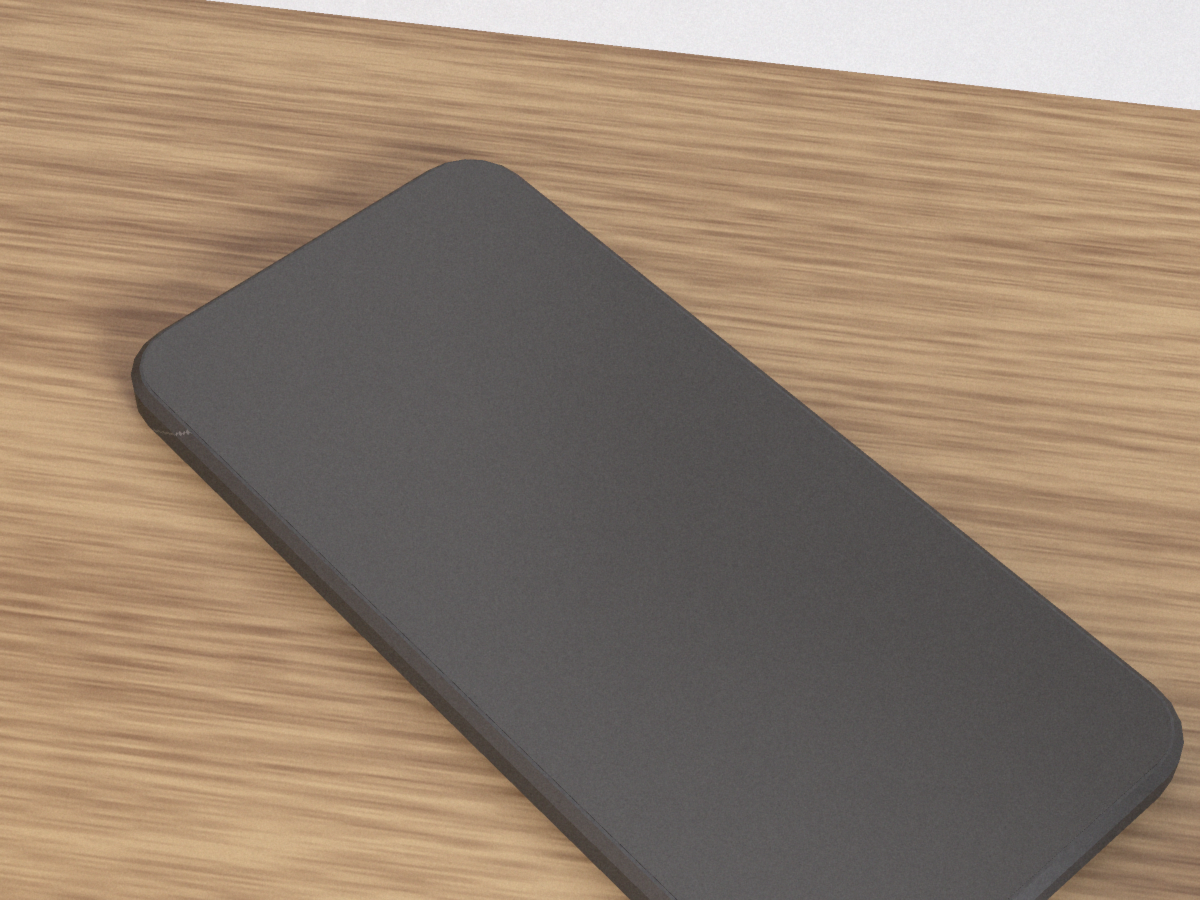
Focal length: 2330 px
[INFO] front-most of pixel (615, 136), pixel (881, 536): pixel (881, 536)
[INFO] front-most of pixel (468, 711), pixel (421, 248): pixel (468, 711)
[INFO] pixel (619, 606) distance from lens (centimeters): 33
[INFO] camera range to the phone @ (649, 567) (centimeters): 34
[INFO] direct distance pixel (1021, 883)–pixel (421, 248) (centimeters): 14
[INFO] distance from camera to pixel (1021, 883) (centimeters): 31
